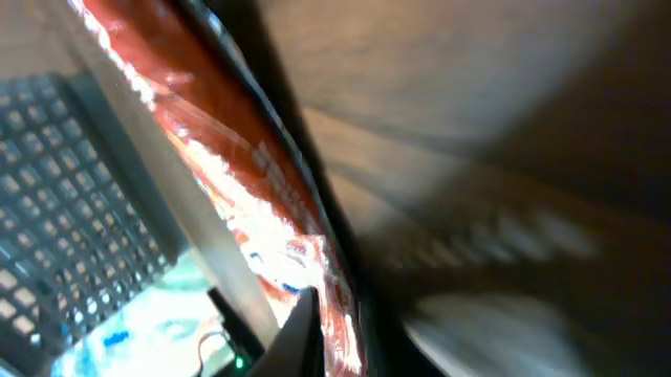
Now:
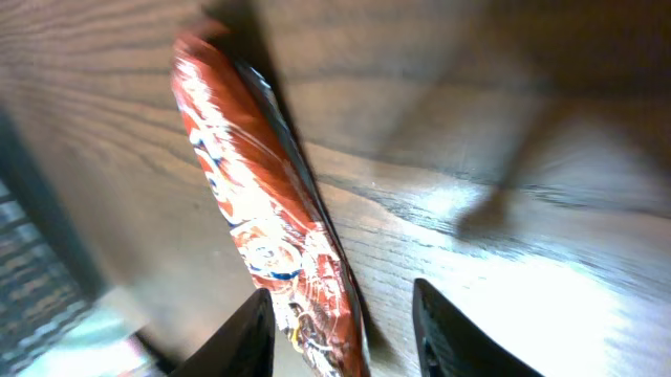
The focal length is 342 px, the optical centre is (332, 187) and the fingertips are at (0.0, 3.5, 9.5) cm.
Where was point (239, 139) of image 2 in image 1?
[180, 112]
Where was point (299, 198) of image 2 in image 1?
[284, 204]
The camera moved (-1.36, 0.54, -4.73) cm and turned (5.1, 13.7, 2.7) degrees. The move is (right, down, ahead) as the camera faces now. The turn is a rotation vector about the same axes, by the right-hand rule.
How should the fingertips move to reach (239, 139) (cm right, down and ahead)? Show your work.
In image 1: (180, 112)
Lens distortion: small
With the camera's turn undone = (180, 112) rotated by (-5.1, -13.7, -2.7) degrees = (68, 145)
Parallax in x = 68 - 239 = -171 px
Pixels from centre = 68 - 332 = -264 px
Depth = (focal length · move right - pixels from centre · move ahead) / parallax = (342 · (-1.36) - (-264) · (-4.73)) / (-171) = (-465.12 - 1248.72) / (-171) = -1713.84 / (-171) = 10.0 cm
Right of the camera = (x - centre x) · depth / focal length = (239 - 332) · 10.0 / 342 = -2.7 cm
Down from the camera = (y - centre y) · depth / focal length = (139 - 187) · 10.0 / 342 = -1.4 cm
Offset = (right, down, depth) - fingertips = (-2.7, -1.4, 10.0) - (0.0, 3.5, 9.5) = (-2.7, -4.9, 0.5) cm
Is that point where the fingertips would close? no
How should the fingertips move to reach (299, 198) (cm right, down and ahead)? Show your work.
In image 1: (284, 204)
Lens distortion: small
With the camera's turn undone = (284, 204) rotated by (-5.1, -13.7, -2.7) degrees = (197, 241)
Parallax in x = 197 - 299 = -102 px
Pixels from centre = 197 - 332 = -135 px
Depth = (focal length · move right - pixels from centre · move ahead) / parallax = (342 · (-1.36) - (-135) · (-4.73)) / (-102) = (-465.12 - 638.55) / (-102) = -1103.67 / (-102) = 10.8 cm
Right of the camera = (x - centre x) · depth / focal length = (299 - 332) · 10.8 / 342 = -1.0 cm
Down from the camera = (y - centre y) · depth / focal length = (198 - 187) · 10.8 / 342 = 0.3 cm
Offset = (right, down, depth) - fingertips = (-1.0, 0.3, 10.8) - (0.0, 3.5, 9.5) = (-1.0, -3.2, 1.3) cm
Is that point where the fingertips would close? no
